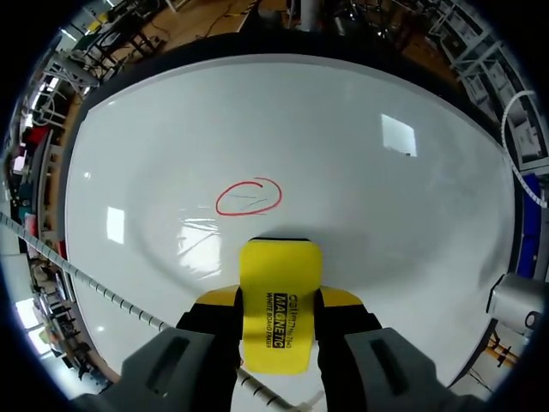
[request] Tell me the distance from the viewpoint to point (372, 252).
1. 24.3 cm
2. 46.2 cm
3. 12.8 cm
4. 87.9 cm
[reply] 3
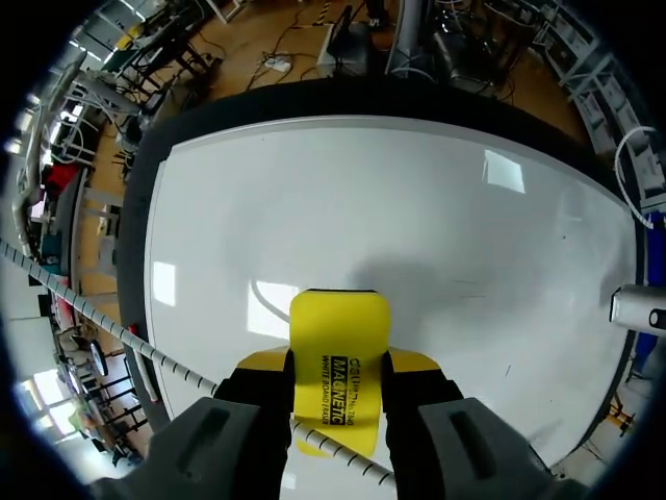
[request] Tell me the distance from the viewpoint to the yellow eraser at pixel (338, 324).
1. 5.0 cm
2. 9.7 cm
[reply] 2
